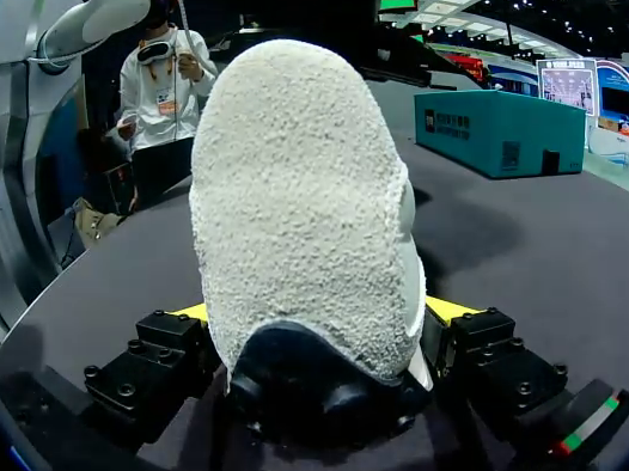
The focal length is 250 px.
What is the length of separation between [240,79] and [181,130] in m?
1.14

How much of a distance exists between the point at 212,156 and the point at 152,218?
0.37 metres

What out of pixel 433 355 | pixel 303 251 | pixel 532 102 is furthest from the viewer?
pixel 532 102

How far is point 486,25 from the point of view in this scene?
3.63 meters

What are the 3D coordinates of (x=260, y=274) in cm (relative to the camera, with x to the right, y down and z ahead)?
(-1.4, 1.0, 6.3)

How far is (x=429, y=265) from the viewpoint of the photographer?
0.18 metres

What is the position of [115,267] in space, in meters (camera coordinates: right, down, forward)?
(-0.226, 0.043, 0.222)

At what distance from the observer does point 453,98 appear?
14.89 inches

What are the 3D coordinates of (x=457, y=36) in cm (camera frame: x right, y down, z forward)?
(344.0, -471.8, 396.3)

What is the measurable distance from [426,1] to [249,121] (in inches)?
277.63

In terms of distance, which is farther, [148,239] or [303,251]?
[148,239]

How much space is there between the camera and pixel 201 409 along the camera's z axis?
3.66 inches

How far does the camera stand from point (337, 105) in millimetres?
62

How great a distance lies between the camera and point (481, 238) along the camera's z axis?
0.631 feet

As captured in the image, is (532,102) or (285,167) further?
(532,102)

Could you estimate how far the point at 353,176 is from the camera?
63 mm

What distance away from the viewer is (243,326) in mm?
64

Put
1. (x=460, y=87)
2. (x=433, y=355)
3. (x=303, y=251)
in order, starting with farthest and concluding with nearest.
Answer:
1. (x=460, y=87)
2. (x=433, y=355)
3. (x=303, y=251)

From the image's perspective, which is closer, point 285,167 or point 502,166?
point 285,167

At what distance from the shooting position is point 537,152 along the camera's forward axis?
28.9 centimetres

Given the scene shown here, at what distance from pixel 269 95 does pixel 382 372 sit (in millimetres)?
82

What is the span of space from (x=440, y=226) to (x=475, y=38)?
7.15 metres

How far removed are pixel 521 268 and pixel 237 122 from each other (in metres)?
0.21
